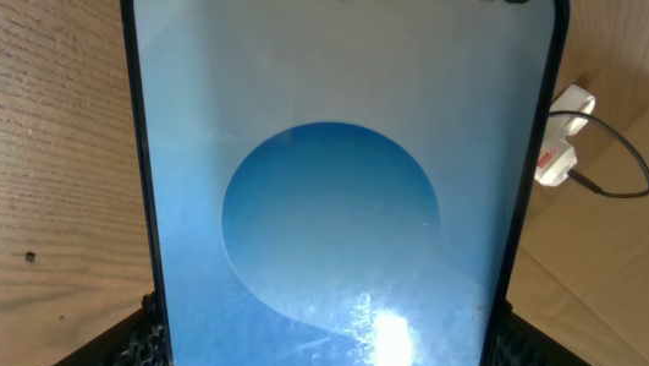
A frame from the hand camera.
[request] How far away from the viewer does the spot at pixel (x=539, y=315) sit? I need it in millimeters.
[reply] 796
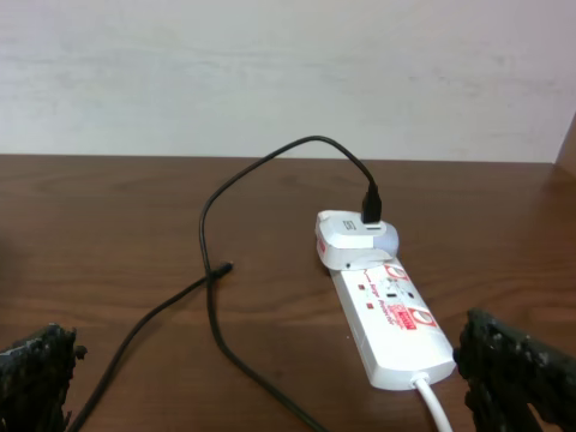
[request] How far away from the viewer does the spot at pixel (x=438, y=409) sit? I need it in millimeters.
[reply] 254
